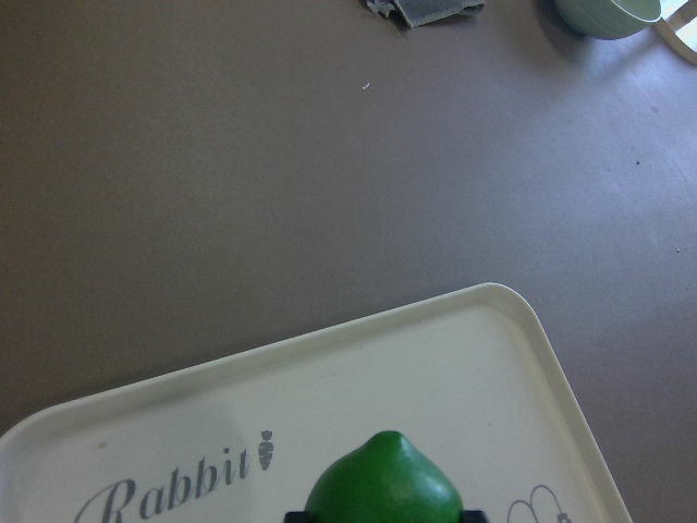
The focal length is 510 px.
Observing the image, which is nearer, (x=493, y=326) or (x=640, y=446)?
(x=493, y=326)

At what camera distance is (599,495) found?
0.307 meters

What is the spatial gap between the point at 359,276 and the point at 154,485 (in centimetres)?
15.0

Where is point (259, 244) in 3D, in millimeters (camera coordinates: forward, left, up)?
(276, 49, 10)

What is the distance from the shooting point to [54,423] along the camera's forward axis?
0.198 meters

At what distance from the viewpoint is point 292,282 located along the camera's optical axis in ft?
0.907

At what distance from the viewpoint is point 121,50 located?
0.931 ft

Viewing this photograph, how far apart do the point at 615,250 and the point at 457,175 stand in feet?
0.523

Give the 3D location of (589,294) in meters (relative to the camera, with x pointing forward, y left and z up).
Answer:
(0.382, -0.182, -0.023)

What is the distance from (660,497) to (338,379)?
0.804 feet

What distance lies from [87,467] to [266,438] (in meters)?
0.074

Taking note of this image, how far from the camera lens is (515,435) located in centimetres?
29.9

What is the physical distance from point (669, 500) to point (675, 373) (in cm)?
10.0

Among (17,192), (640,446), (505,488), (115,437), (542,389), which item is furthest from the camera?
(640,446)

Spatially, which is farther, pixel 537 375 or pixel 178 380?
pixel 537 375

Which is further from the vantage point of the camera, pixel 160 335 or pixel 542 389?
pixel 542 389

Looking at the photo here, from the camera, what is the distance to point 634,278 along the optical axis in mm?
415

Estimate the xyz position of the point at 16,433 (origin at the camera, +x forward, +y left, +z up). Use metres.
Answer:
(0.188, 0.124, -0.063)

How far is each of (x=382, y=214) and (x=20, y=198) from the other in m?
0.195

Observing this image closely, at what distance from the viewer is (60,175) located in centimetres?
24.4

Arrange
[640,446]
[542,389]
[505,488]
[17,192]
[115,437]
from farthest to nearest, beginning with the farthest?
[640,446], [542,389], [505,488], [17,192], [115,437]

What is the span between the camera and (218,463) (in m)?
0.222

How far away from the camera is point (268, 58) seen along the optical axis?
0.329m
